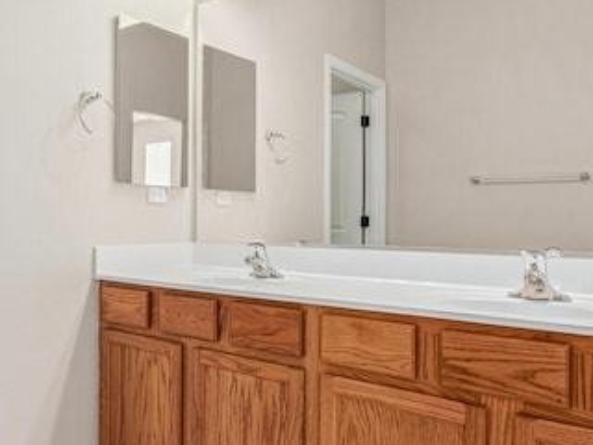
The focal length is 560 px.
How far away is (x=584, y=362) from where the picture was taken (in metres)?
1.17

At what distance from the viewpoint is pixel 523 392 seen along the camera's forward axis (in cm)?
122

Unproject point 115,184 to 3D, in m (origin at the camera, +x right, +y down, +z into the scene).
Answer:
(-0.70, -0.15, 2.06)

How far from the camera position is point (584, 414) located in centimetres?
117

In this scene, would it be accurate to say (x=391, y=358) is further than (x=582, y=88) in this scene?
No

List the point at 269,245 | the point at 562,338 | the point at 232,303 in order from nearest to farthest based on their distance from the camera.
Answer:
the point at 562,338 < the point at 232,303 < the point at 269,245

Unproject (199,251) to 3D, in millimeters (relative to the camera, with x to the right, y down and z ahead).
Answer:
(-432, 125, 2390)

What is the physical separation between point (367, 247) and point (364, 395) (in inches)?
27.1

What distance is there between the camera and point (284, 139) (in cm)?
223

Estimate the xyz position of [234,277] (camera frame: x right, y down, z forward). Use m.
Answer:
(-0.24, 0.20, 2.06)

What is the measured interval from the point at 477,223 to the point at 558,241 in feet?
0.73

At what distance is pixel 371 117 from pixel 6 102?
1238 mm

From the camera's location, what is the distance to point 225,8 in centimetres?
235

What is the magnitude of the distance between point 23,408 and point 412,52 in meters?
1.76

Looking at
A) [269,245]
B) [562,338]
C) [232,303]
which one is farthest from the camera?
[269,245]

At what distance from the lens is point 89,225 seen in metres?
1.96

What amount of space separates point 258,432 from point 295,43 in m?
1.44

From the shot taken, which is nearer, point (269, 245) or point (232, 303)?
point (232, 303)

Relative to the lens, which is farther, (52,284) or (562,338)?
(52,284)

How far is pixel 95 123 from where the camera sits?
1.97 meters

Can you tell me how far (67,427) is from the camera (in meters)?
1.89

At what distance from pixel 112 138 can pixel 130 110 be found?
5.8 inches

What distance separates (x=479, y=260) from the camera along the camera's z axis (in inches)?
70.3
